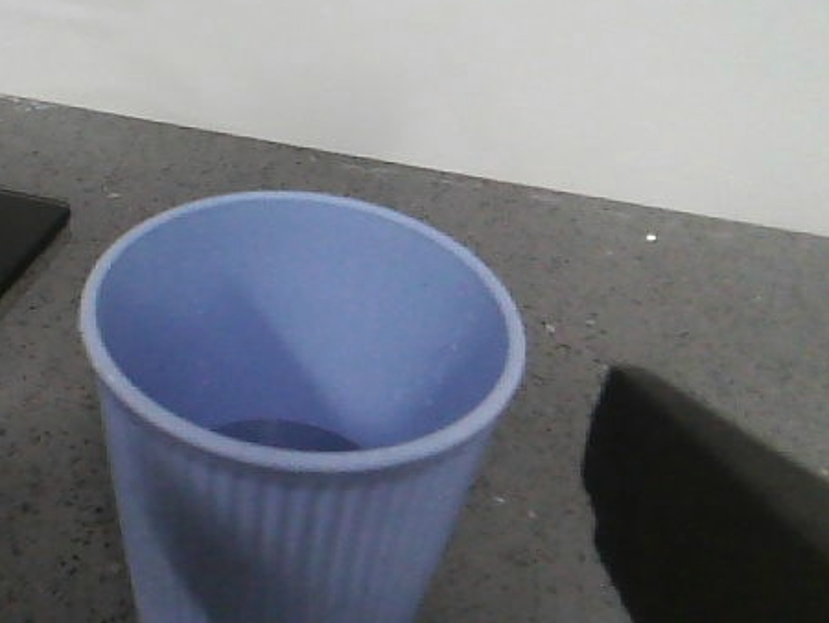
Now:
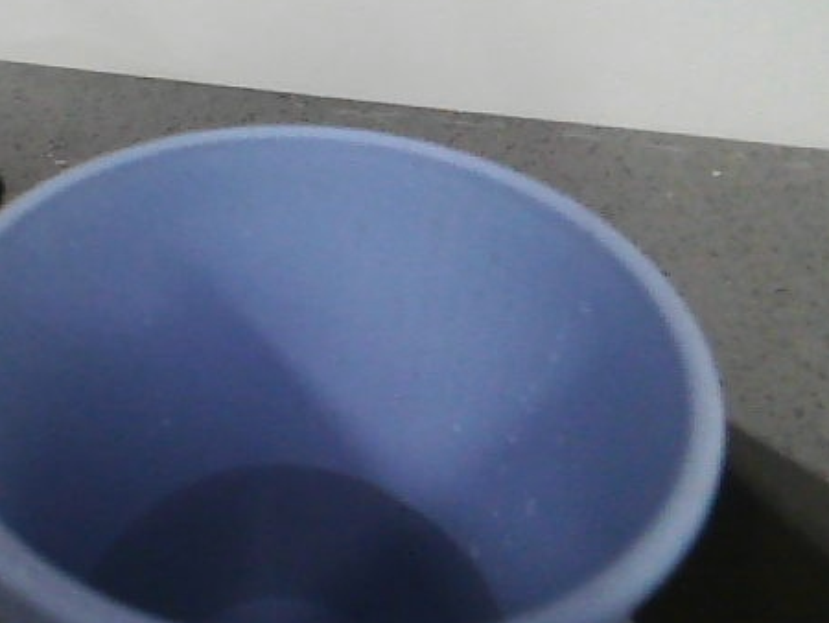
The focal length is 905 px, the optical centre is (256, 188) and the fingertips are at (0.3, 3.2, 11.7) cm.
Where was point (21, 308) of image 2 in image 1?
[127, 302]
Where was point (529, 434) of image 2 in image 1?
[439, 398]
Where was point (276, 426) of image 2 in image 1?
[273, 392]
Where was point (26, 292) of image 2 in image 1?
[131, 292]
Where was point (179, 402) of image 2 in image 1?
[212, 371]
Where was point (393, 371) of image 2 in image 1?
[349, 360]
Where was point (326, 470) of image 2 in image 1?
[304, 424]
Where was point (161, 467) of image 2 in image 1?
[198, 411]
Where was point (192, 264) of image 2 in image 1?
[233, 278]
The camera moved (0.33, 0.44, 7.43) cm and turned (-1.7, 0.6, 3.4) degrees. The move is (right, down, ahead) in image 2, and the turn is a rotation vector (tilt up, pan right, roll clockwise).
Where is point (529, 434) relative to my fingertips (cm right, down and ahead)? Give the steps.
In image 1: (439, 398)
Lens distortion: small
With the camera's turn undone = (439, 398) rotated by (1.7, -0.6, -3.4) degrees = (439, 359)
Parallax in x = 439 − 529 = -90 px
Pixels from centre = 439 − 256 = 183 px
Depth = (focal length × move right − pixels from centre × move ahead) / parallax = (905 × 0.33 − 183 × 7.43) / (-90) = (298.65 − 1359.69) / (-90) = -1061.04 / (-90) = 11.8 cm
Right of the camera = (x − centre x) × depth / focal length = (529 − 256) × 11.8 / 905 = 3.6 cm
Down from the camera = (y − centre y) × depth / focal length = (434 − 188) × 11.8 / 905 = 3.2 cm
From the fingertips = (right, down, depth) − fingertips = (3.6, 3.2, 11.8) − (0.3, 3.2, 11.7) = (3.3, 0.0, 0.1) cm
Between the fingers? maybe
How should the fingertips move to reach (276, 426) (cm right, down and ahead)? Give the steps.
In image 1: (273, 392)
Lens distortion: small
With the camera's turn undone = (273, 392) rotated by (1.7, -0.6, -3.4) degrees = (275, 363)
Parallax in y = 363 − 426 = -63 px
Pixels from centre = 363 − 188 = 175 px
Depth = (focal length × move down − pixels from centre × move ahead) / parallax = (905 × 0.44 − 175 × 7.43) / (-63) = (398.2 − 1300.25) / (-63) = -902.05 / (-63) = 14.3 cm
Right of the camera = (x − centre x) × depth / focal length = (276 − 256) × 14.3 / 905 = 0.3 cm
Down from the camera = (y − centre y) × depth / focal length = (426 − 188) × 14.3 / 905 = 3.8 cm
From the fingertips = (right, down, depth) − fingertips = (0.3, 3.8, 14.3) − (0.3, 3.2, 11.7) = (0.0, 0.6, 2.6) cm
Between the fingers? no
